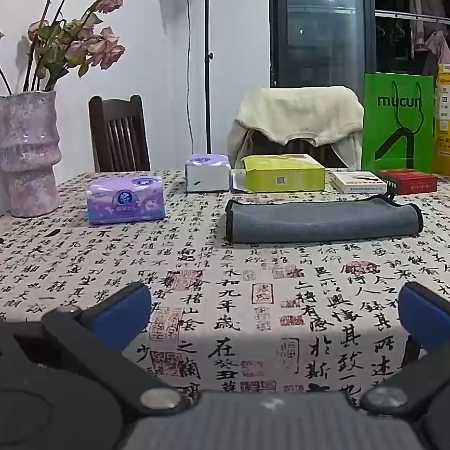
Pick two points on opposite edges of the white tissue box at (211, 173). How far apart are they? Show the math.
True span ≈ 10.1 cm
Opposite edges: (185, 173), (231, 173)
Span in pixels = 231 - 185 = 46 px
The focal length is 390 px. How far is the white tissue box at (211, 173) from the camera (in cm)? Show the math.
Distance = focal length * true span / span in pixels = 390 * 10.1 / 46 = 85.6 cm
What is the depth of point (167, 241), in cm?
56.1
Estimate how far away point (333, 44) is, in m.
2.452
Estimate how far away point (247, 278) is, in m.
0.449
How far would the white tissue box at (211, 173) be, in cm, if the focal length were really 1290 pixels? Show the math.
Distance = focal length * true span / span in pixels = 1290 * 10.1 / 46 = 283.2 cm
